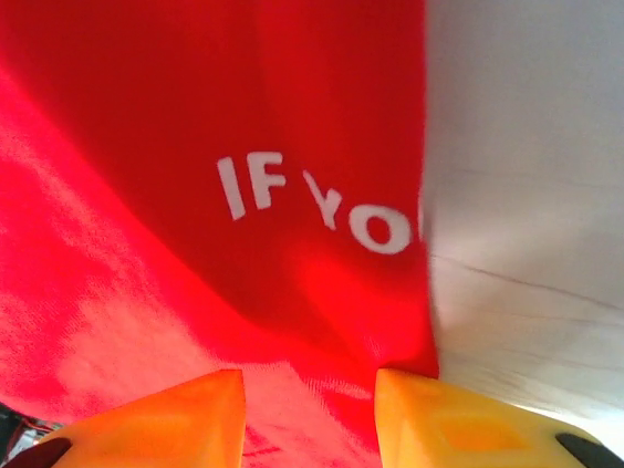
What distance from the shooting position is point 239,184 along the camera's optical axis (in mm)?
68

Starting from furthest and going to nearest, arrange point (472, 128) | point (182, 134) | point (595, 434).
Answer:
point (595, 434) → point (182, 134) → point (472, 128)

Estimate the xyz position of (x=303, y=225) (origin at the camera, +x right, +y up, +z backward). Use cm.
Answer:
(-0.1, 0.1, -6.9)

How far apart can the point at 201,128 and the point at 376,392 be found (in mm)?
64

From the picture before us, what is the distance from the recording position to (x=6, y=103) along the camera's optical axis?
7.4cm

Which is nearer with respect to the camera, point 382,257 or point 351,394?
point 382,257

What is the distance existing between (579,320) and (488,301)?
1.2cm

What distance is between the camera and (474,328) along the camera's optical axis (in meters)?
0.072

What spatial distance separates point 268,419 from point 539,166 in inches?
4.55

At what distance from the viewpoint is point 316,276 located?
0.076m

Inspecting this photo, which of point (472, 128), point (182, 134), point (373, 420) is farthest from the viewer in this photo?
point (373, 420)

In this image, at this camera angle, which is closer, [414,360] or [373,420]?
[414,360]

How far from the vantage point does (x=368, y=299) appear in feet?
0.249

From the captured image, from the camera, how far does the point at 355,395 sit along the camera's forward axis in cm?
10.2

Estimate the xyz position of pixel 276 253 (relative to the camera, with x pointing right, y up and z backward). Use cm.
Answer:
(-0.6, -0.3, -7.7)

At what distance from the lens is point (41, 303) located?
12.7 centimetres

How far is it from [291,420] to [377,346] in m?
0.057

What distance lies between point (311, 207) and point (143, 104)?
0.029 m

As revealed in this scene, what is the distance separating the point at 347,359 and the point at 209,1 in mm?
71

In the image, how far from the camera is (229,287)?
0.090 meters

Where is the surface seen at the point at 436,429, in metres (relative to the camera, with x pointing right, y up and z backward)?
(0.019, -0.030, -0.067)

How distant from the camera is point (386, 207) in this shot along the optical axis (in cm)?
6.0

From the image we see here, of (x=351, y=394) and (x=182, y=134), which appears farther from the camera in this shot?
(x=351, y=394)
